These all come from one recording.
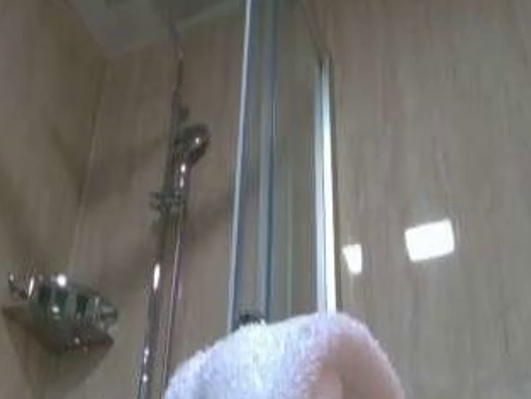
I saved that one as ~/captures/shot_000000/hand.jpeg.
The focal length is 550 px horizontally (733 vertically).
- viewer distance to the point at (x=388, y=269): 1.40 metres
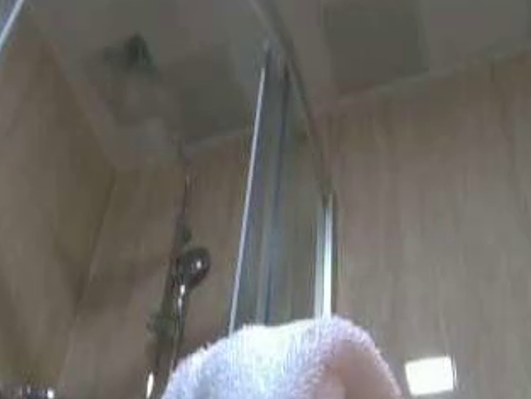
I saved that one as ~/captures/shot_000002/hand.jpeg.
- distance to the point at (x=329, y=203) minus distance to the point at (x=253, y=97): -0.28 metres
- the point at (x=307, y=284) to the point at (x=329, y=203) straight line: 0.30 metres
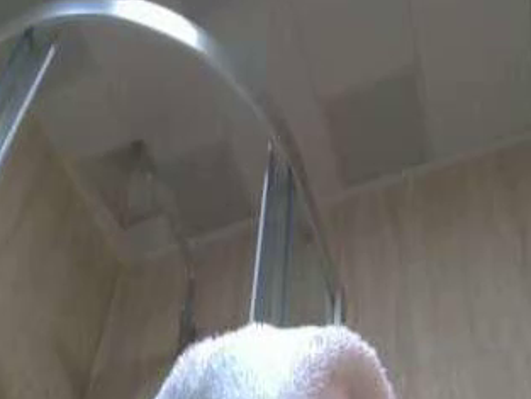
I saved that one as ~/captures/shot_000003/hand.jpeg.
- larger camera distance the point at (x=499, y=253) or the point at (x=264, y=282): The point at (x=499, y=253)
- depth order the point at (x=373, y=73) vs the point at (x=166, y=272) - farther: The point at (x=166, y=272)
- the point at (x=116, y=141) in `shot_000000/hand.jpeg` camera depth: 1.99 metres
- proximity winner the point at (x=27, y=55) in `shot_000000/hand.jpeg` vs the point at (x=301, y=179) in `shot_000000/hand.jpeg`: The point at (x=301, y=179) in `shot_000000/hand.jpeg`
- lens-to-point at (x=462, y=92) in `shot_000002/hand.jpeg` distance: 1.84 metres
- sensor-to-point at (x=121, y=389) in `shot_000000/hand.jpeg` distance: 1.51 metres
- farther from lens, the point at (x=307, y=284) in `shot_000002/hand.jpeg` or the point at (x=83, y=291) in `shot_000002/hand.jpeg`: The point at (x=83, y=291) in `shot_000002/hand.jpeg`
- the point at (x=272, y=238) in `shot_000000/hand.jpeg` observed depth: 1.05 metres
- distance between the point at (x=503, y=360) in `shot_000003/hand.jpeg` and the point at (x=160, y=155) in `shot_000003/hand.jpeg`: 1.16 metres
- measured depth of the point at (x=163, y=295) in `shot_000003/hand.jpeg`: 1.98 metres
